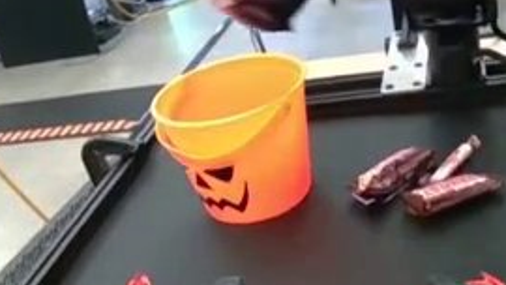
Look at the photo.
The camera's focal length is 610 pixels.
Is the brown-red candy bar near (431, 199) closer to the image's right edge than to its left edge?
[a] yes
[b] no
[a]
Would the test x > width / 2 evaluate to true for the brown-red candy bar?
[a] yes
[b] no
[a]
